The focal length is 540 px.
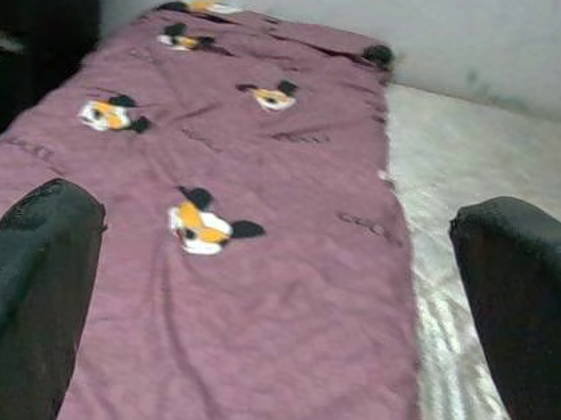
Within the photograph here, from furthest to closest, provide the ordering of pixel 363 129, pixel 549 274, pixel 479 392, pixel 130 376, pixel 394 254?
pixel 363 129, pixel 394 254, pixel 479 392, pixel 130 376, pixel 549 274

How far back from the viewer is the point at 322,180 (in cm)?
83.8

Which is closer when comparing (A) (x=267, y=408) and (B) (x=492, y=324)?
(B) (x=492, y=324)

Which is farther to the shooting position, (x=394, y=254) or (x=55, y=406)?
(x=394, y=254)

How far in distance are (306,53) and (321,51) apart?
3.9cm

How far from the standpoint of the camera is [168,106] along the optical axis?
93.2 cm

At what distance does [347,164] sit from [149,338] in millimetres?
479

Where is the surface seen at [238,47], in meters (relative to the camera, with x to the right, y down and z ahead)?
(-0.094, -0.359, 1.191)

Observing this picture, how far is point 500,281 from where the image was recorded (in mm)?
90

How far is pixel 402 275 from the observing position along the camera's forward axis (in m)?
0.702

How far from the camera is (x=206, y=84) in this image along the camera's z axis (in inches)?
40.75

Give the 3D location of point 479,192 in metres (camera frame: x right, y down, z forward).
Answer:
(0.339, -0.031, 0.970)

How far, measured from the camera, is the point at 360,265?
0.688 meters

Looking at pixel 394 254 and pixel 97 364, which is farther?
pixel 394 254

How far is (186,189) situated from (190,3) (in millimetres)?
732

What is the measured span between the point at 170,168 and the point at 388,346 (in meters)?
0.396

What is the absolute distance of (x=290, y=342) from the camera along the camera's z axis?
0.556 meters

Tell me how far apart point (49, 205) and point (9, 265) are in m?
0.018

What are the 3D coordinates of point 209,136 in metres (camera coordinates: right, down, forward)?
(-0.118, -0.120, 0.883)

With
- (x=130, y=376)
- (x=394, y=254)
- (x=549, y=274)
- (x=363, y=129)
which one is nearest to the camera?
(x=549, y=274)

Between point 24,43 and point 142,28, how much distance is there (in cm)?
26.0

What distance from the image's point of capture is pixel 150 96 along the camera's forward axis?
0.951 m

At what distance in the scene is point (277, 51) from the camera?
1208mm
